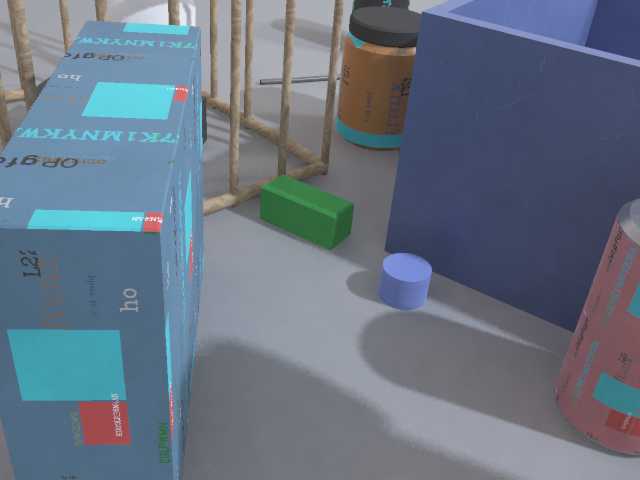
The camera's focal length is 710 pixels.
**Question:** Tell me the distance from the viewpoint to the cylinder at (404, 281).
Options: 17.3 inches | 8.4 inches
**Answer:** 17.3 inches

**Question:** Could you estimate how far the block at (306, 211) is from the camera?
Options: 7.7 inches | 12.2 inches | 4.8 inches | 19.5 inches
**Answer:** 19.5 inches

**Question:** Let me know the depth of the jar at (376, 76).
Options: 42.3 inches | 23.5 inches | 76.2 inches
**Answer:** 23.5 inches

**Question:** I want to know how far point (343, 80) is from the jar at (376, 76).
Options: 1.5 inches | 2.2 inches
**Answer:** 1.5 inches

**Question:** Point (235, 35) vs point (60, 51), which is nearer the lens?
Options: point (60, 51) | point (235, 35)
**Answer:** point (235, 35)

**Question:** Depth reading at point (259, 71)?
Options: 47.0 inches | 20.2 inches | 30.8 inches
**Answer:** 30.8 inches

**Question:** Straight-line distance, point (532, 138) to the cylinder at (404, 281)?
Options: 2.7 inches | 7.5 inches | 1.6 inches | 4.5 inches
**Answer:** 4.5 inches

